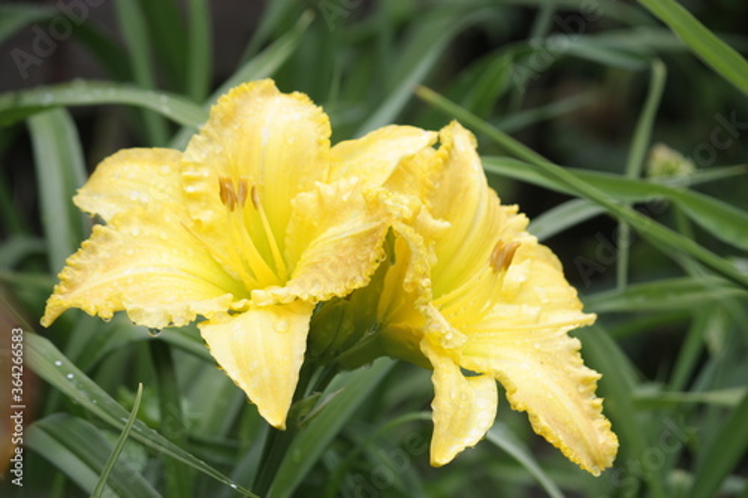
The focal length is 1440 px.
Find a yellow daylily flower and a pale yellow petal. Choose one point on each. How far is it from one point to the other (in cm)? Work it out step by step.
Yellow daylily flower: pixel (237, 234), depth: about 47.9 cm
Pale yellow petal: pixel (537, 352), depth: about 48.2 cm
Difference across the image: about 10.8 cm
Depth difference = 48.2 - 47.9 = 0.3 cm
Distance = sqrt(difference across the image^2 + depth difference^2) = sqrt(10.8^2 + 0.3^2) = 10.8 cm
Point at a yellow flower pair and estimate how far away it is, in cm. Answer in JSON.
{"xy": [343, 265], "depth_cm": 44.8}
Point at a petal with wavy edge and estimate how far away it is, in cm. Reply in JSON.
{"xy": [144, 274], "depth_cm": 45.8}
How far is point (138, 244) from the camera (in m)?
0.47
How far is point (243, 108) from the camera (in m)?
0.51
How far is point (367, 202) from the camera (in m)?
0.45
